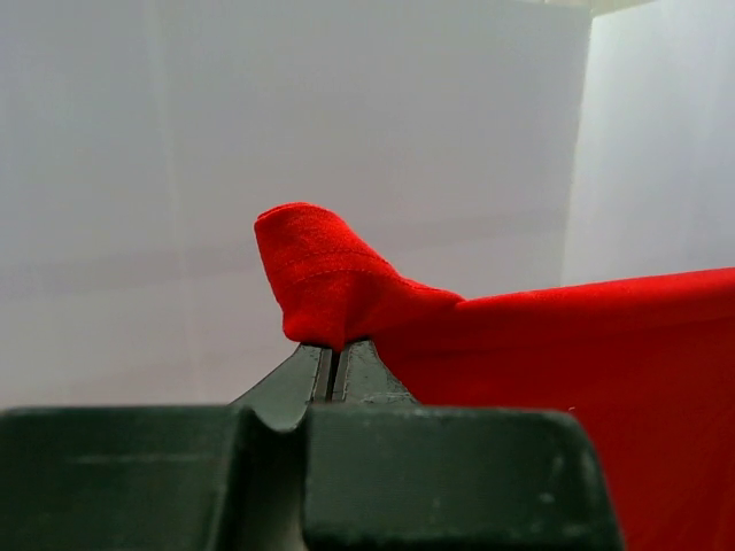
Q1. Quick sanity check: the surface at column 151, row 235 more than 40 inches out from the camera? Answer yes or no.
A1. No.

Q2. How far does the camera sit from the surface at column 198, row 168? Use inches. Round it.
A2. The z-distance from the camera to the surface at column 198, row 168 is 27 inches.

Q3. Pick the farther one: the surface at column 98, row 132 or the surface at column 334, row 41.
A3. In this photo, of the surface at column 98, row 132 and the surface at column 334, row 41, the more distant one is the surface at column 334, row 41.

